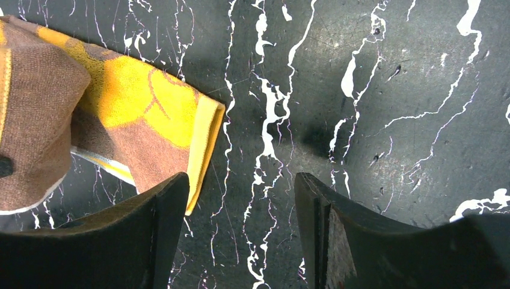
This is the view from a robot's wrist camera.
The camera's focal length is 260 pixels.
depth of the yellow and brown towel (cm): 19.6
